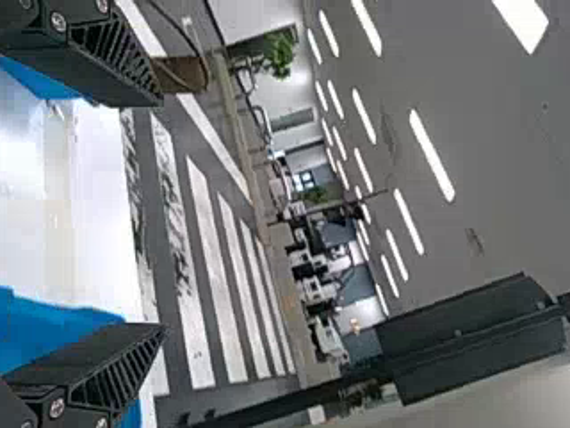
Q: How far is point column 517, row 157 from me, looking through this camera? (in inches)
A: It's about 116.6 in away.
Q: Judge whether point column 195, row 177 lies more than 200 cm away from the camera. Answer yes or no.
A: Yes.
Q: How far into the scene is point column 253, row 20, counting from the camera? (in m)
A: 8.382 m or so.
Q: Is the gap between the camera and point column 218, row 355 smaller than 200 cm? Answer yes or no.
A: No.
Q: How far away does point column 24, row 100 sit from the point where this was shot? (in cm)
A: 52.6 cm.
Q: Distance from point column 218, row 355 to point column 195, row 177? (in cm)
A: 183.7 cm or so.
